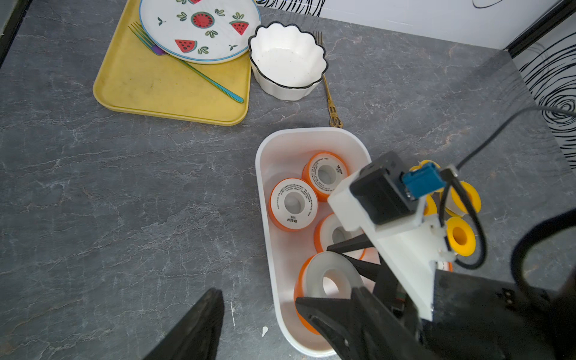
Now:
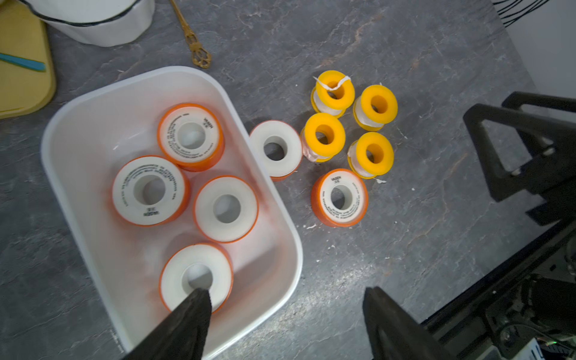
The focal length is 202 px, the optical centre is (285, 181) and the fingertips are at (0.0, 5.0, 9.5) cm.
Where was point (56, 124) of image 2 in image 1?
[266, 142]
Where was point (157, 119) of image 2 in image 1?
[309, 156]
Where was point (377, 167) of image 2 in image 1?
[460, 248]
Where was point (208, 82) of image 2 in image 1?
[358, 144]
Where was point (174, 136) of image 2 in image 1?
[316, 171]
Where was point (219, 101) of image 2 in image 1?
[356, 158]
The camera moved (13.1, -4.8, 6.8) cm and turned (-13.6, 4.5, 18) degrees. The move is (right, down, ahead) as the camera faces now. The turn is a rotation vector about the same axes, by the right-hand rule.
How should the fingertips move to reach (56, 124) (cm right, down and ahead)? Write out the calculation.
Same point in image 1: (266, 142)
Lens distortion: small
Without the rotation = (266, 142) rotated by (13.6, -4.5, -18) degrees = (228, 100)
Parallax in x = 228 − 56 = 172 px
Pixels from centre = 228 − 285 = -57 px
Depth = (focal length × move right − pixels from centre × move ahead) ÷ parallax = (202 × 13.1 − (-57) × 6.8) ÷ 172 = (2646.2 − (-387.6)) ÷ 172 = 3033.8 ÷ 172 = 17.6 cm
Right of the camera ≈ -20.1 cm
Down from the camera ≈ -4.7 cm
From the fingertips = (right, down, depth) − fingertips = (-20.1, -4.7, 17.6) − (0.0, 5.0, 9.5) = (-20.1, -9.7, 8.1) cm
Is that point where the fingertips would close? no
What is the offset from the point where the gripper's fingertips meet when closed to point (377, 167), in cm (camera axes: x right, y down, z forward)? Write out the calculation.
Same point in image 1: (460, 248)
Lens distortion: small
Without the rotation = (460, 248) rotated by (13.6, -4.5, -18) degrees = (435, 146)
Parallax in x = 435 − 377 = 58 px
Pixels from centre = 435 − 285 = 150 px
Depth = (focal length × move right − pixels from centre × move ahead) ÷ parallax = (202 × 13.1 − 150 × 6.8) ÷ 58 = (2646.2 − 1020) ÷ 58 = 1626.2 ÷ 58 = 28.0 cm
Right of the camera ≈ 12.7 cm
Down from the camera ≈ -1.8 cm
From the fingertips = (right, down, depth) − fingertips = (12.7, -1.8, 28.0) − (0.0, 5.0, 9.5) = (12.7, -6.8, 18.5) cm
Is that point where the fingertips would close? no
